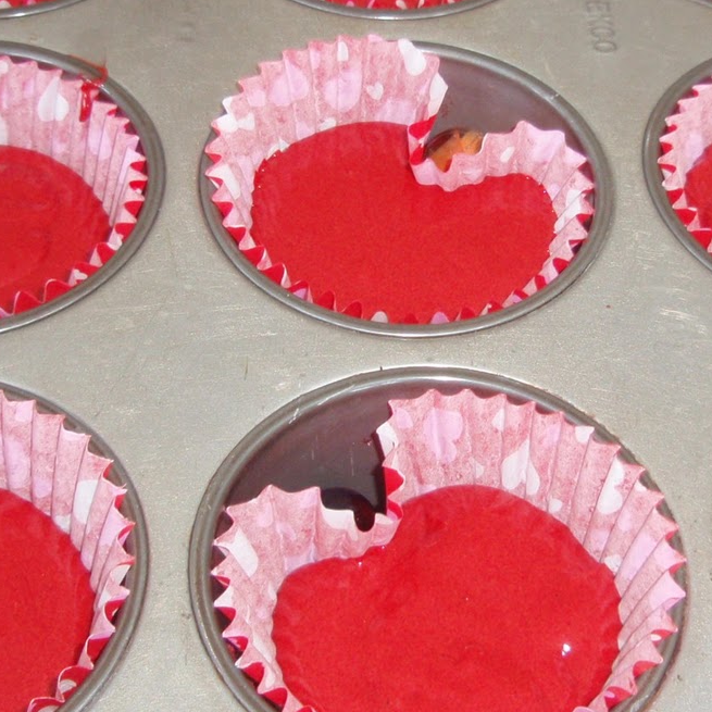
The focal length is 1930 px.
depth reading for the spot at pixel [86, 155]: 32.7 cm
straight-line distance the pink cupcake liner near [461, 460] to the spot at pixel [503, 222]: 4.8 cm
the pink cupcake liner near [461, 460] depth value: 29.3 cm
